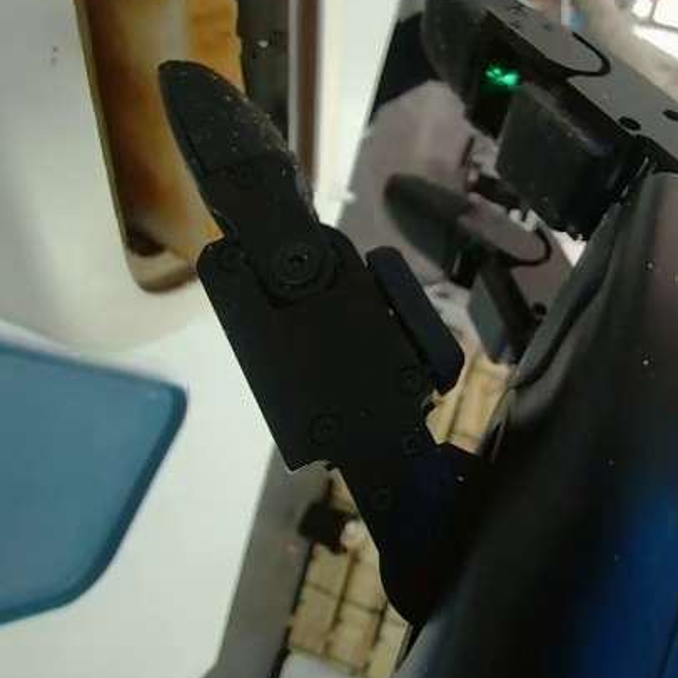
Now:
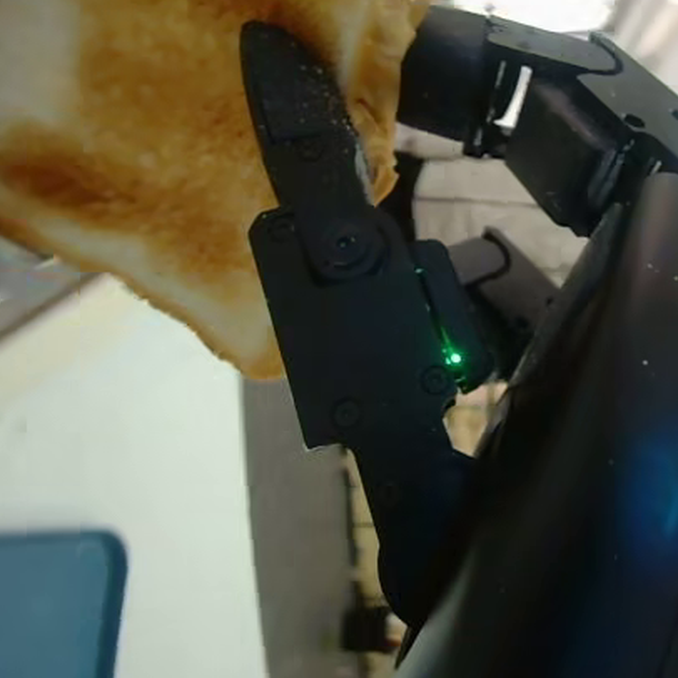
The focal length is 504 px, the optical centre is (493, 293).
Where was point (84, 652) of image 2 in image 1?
[129, 479]
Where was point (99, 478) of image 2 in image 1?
[186, 341]
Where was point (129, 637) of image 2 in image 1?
[165, 478]
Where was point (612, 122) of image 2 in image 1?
on the gripper
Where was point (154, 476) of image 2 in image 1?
[226, 352]
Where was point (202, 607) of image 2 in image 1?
[226, 471]
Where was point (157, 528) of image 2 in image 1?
[215, 396]
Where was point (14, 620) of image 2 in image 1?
[86, 438]
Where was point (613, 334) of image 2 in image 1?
on the gripper
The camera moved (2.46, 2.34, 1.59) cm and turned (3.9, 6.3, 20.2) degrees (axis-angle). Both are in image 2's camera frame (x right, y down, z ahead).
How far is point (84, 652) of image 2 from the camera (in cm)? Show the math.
Same point in image 1: (129, 479)
Lens distortion: too large to triangulate
Depth by eye ~ 32.1 cm
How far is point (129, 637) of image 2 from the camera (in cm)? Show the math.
Same point in image 1: (165, 478)
Lens distortion: too large to triangulate
Depth by eye ~ 36.1 cm
